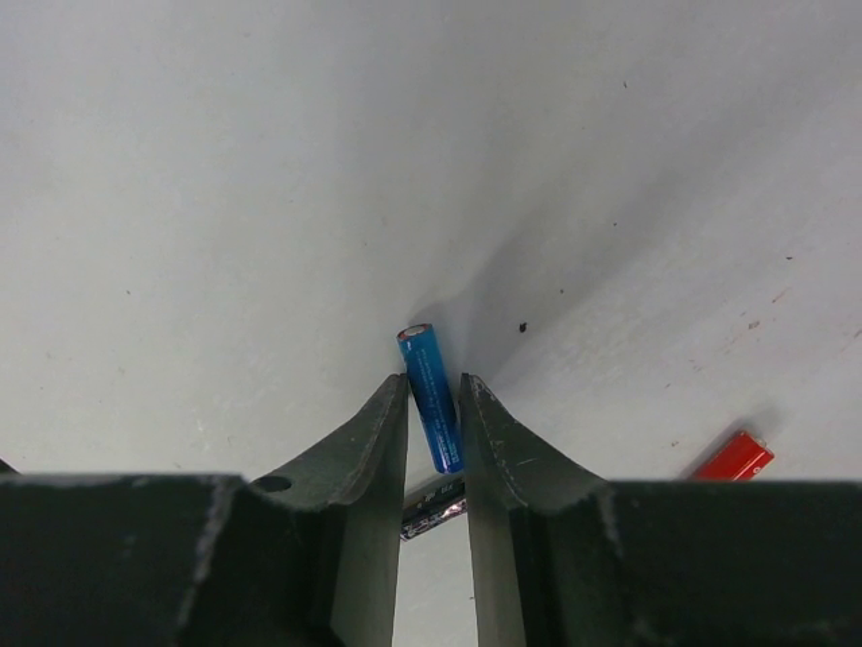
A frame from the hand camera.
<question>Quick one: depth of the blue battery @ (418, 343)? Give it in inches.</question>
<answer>around 6 inches</answer>
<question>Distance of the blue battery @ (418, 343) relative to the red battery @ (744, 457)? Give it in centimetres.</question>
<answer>around 10 centimetres</answer>
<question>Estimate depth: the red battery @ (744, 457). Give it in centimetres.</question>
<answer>around 15 centimetres</answer>
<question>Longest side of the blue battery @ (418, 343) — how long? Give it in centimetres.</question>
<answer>around 4 centimetres</answer>
